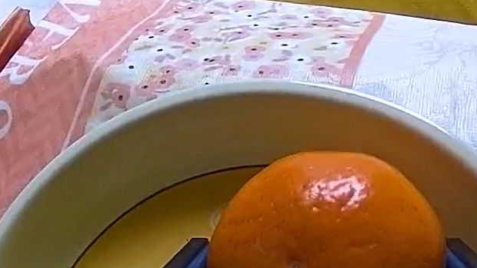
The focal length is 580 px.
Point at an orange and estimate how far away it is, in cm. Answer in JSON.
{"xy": [328, 250], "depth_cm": 11.4}
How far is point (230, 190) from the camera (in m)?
0.197
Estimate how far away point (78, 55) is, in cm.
25.2
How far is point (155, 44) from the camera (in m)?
0.254
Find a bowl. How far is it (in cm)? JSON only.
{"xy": [118, 177], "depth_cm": 19.2}
